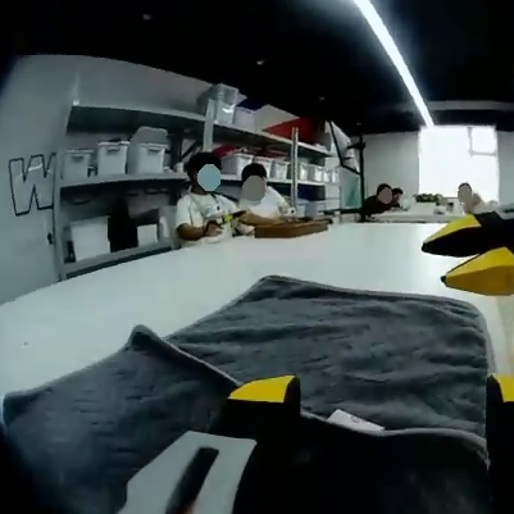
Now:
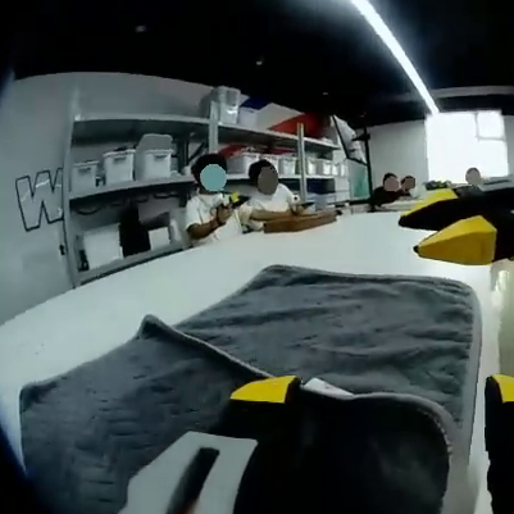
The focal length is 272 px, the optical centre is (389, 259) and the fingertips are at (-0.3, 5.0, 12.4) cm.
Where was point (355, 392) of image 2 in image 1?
[386, 426]
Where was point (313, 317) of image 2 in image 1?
[318, 336]
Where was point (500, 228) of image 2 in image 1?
out of view
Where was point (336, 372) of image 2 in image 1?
[355, 400]
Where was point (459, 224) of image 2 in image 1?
[486, 256]
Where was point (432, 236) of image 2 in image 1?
[459, 267]
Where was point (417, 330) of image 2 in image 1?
[432, 354]
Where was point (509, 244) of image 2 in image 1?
out of view
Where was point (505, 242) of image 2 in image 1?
out of view
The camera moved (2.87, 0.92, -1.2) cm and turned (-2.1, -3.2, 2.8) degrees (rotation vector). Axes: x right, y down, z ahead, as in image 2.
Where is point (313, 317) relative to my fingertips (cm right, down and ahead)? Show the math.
Match in image 1: (318, 336)
Lens distortion: small
Without the rotation = (318, 336) rotated by (2.1, 3.2, -2.8) degrees = (338, 327)
Shift in x = 338 - 313 = 25 px
Pixels from centre = 338 - 389 = -51 px
Depth = (focal length * move right - pixels from centre * move ahead) / shift = (272 * 2.87 - (-51) * (-1.2)) / 25 = (780.64 - 61.2) / 25 = 719.44 / 25 = 28.8 cm
Right of the camera: about -8.4 cm
Down from the camera: about 6.3 cm
Offset = (right, down, depth) - fingertips = (-8.4, 6.3, 28.8) - (-0.3, 5.0, 12.4) = (-8.1, 1.3, 16.4) cm
Between the fingers? no
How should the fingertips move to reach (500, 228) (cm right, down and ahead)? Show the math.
Match in image 1: out of view, so can't triangulate
Depth: about 15.3 cm
Right of the camera: about 6.7 cm
Down from the camera: about -1.9 cm
Offset = (right, down, depth) - fingertips = (6.7, -1.9, 15.3) - (-0.3, 5.0, 12.4) = (7.0, -6.9, 2.9) cm
Between the fingers? no
